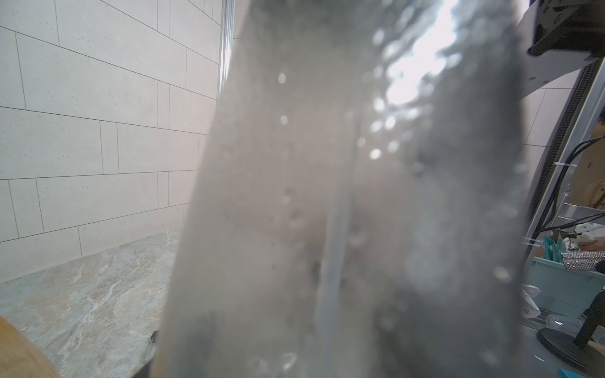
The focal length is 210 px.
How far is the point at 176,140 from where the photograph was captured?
711mm

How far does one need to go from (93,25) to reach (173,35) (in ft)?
0.64

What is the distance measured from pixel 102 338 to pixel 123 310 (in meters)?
0.06

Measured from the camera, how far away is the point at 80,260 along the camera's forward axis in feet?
1.67

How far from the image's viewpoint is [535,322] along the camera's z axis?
0.57 m

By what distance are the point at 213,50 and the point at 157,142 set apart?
0.37 meters

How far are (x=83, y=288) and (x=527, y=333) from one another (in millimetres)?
1035

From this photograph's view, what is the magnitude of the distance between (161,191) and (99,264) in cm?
26.3

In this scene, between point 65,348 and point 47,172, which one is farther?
point 47,172

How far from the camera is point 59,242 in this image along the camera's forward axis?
51.6cm

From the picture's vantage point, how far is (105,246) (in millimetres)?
577

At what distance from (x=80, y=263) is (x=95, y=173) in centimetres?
21.1

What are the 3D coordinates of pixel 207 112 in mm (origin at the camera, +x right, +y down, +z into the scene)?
(-321, -299, 792)

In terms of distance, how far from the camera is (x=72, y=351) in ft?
1.06

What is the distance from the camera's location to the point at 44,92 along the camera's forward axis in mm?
442

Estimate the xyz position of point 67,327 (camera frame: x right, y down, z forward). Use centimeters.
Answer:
(-38.3, 20.5, 35.7)

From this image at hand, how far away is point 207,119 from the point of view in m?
0.80

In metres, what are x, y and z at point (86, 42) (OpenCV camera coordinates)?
(-0.468, -0.330, 0.479)

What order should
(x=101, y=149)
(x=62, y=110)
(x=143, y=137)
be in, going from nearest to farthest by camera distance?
(x=62, y=110), (x=101, y=149), (x=143, y=137)

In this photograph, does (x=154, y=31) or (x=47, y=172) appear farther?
(x=154, y=31)

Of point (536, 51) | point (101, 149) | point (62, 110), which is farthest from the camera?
point (101, 149)

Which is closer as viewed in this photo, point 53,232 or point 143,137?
point 53,232

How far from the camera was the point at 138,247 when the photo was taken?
59.4 centimetres
